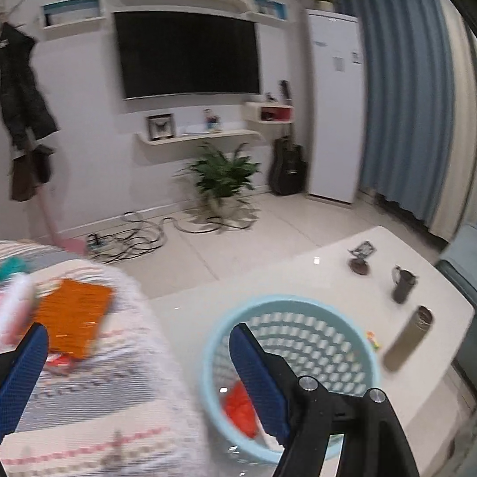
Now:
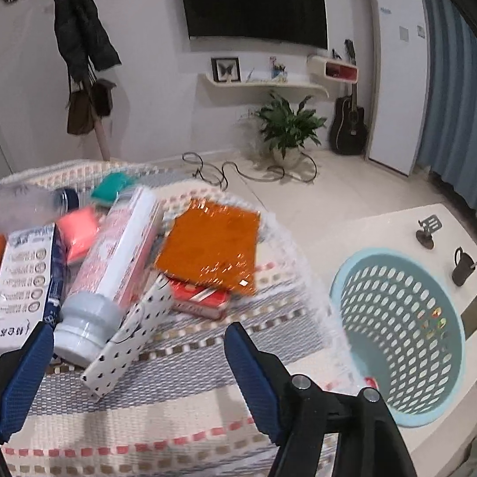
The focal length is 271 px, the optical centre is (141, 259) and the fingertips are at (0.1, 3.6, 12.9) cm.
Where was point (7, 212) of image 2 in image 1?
out of view
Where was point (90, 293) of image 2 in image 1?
out of view
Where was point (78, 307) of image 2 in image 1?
out of view
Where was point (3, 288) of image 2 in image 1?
out of view
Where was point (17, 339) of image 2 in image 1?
out of view
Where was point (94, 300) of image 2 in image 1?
out of view
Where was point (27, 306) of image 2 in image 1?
out of view
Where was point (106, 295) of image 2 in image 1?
out of view
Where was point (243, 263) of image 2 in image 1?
[86, 332]
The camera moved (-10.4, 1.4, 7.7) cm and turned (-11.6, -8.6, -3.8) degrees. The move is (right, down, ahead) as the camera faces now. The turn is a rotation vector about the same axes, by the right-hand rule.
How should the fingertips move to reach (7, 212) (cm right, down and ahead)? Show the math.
Same point in image 1: out of view, so can't triangulate
Estimated depth ≈ 25.1 cm
Right of the camera ≈ -13.8 cm
Down from the camera ≈ -4.8 cm
From the fingertips = (right, down, depth) - fingertips = (-13.8, -4.8, 25.1) - (0.1, 3.6, 12.9) = (-13.9, -8.4, 12.2) cm
Between the fingers? no
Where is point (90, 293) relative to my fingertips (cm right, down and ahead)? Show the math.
Same point in image 1: out of view, so can't triangulate
Estimated depth ≈ 18.8 cm
Right of the camera = (x - centre x) · depth / focal length = (90 - 141) · 18.8 / 271 = -3.5 cm
Down from the camera = (y - centre y) · depth / focal length = (293 - 259) · 18.8 / 271 = 2.4 cm
From the fingertips = (right, down, depth) - fingertips = (-3.5, 2.4, 18.8) - (0.1, 3.6, 12.9) = (-3.6, -1.2, 5.9) cm
Between the fingers? no
